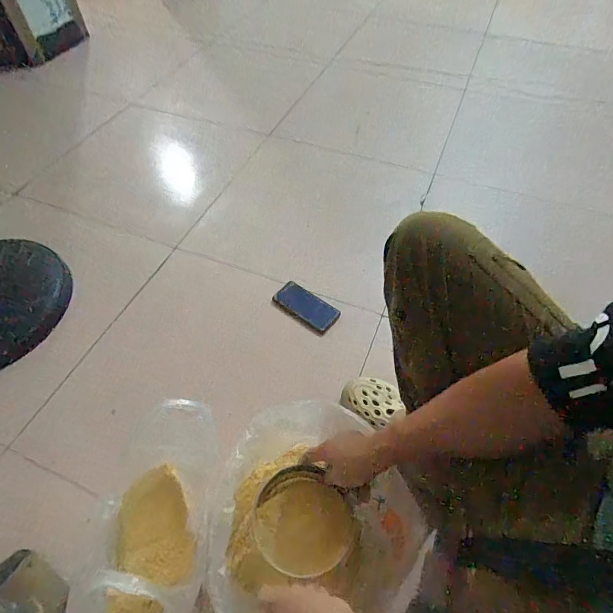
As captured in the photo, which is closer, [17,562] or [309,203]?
[17,562]

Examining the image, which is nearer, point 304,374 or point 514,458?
point 514,458

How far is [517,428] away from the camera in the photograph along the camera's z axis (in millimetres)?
396

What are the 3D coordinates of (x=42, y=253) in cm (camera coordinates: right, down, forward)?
(-68.5, -13.8, 103.7)

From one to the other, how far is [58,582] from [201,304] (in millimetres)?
602

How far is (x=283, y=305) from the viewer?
3.315 ft

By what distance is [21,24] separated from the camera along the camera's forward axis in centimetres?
170.1

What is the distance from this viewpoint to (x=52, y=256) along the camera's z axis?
1.051 meters

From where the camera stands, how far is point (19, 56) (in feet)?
5.910

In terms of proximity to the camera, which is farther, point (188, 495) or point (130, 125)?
point (130, 125)

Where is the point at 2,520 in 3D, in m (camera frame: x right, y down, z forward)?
(-0.554, 0.390, 0.727)

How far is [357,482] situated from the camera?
23.06 inches

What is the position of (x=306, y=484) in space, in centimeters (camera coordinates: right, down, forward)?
(0.0, 26.4, 59.4)

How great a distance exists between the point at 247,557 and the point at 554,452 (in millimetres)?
489

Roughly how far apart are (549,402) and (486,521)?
0.457 ft

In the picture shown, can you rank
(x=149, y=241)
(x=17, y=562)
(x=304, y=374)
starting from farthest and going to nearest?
(x=149, y=241) > (x=304, y=374) > (x=17, y=562)

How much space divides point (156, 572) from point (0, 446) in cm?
43.8

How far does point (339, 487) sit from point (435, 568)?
0.185 metres

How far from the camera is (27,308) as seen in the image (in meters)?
1.008

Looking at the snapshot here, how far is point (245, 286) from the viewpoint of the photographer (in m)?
1.039

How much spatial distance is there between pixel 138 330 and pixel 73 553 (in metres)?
0.483

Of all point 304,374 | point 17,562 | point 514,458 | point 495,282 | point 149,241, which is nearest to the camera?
point 514,458

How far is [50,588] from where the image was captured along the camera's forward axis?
0.638 meters
